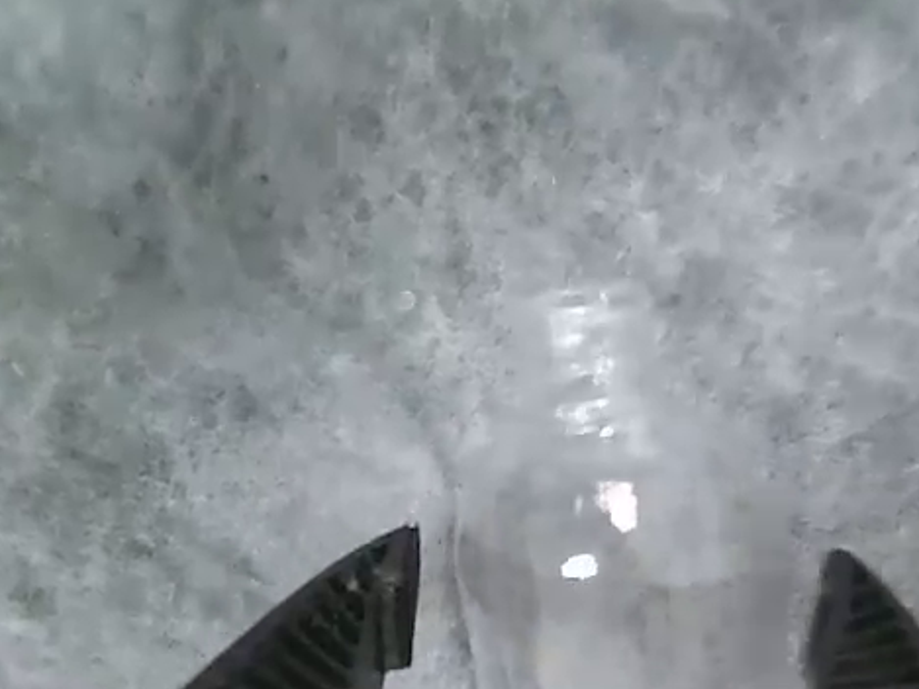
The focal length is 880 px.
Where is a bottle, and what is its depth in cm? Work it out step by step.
Pixel: (626, 648)
Edges: (467, 618), (740, 572)
Apparent span = sqrt((740 - 467)**2 + (618 - 572)**2) = 277 px
True span ~ 4.4 cm
Depth = focal length * true span / apparent span = 880 * 4.4 / 277 = 14.0 cm
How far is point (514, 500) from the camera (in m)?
0.13
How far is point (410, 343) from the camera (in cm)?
12.5
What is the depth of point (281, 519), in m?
0.13
